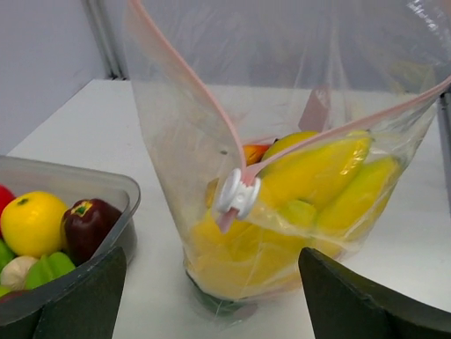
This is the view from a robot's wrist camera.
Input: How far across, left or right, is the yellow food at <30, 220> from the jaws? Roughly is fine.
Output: left 0.21 m
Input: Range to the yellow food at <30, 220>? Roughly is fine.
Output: around 0.39 m
